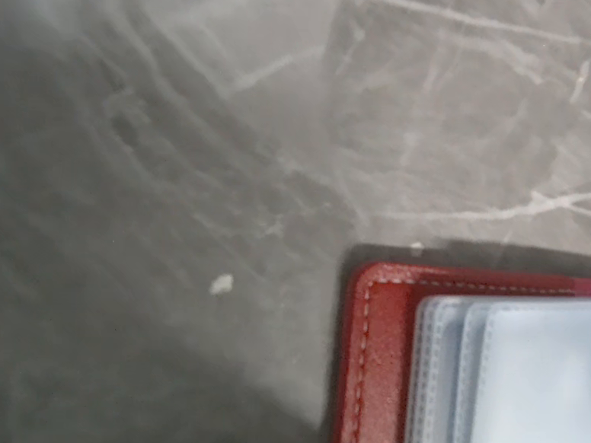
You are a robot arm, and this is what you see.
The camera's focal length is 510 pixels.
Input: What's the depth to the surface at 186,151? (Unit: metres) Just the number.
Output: 0.084
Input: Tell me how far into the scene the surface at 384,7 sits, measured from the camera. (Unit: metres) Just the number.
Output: 0.095
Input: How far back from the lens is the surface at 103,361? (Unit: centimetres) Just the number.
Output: 8.0
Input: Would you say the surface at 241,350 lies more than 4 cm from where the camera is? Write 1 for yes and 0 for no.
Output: 1
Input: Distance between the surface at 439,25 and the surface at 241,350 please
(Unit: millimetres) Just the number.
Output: 69
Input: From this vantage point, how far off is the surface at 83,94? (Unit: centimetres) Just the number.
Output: 7.8
